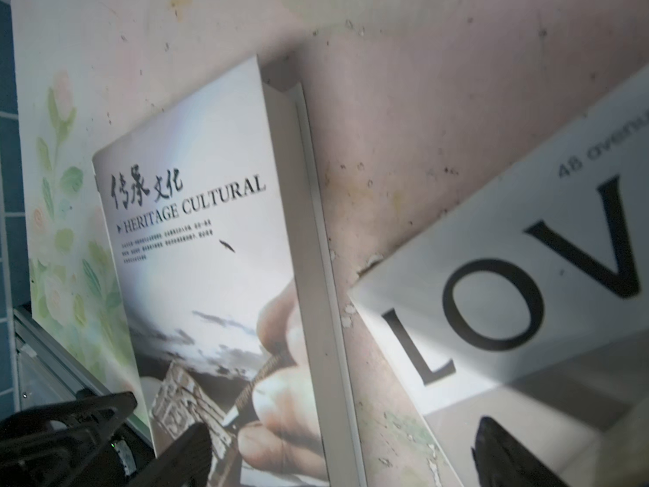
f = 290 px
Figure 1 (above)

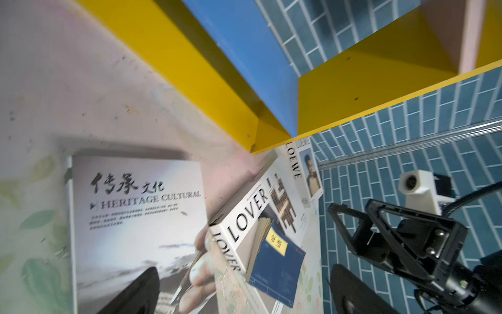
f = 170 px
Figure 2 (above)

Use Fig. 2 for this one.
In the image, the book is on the left.
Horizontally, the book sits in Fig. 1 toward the left.
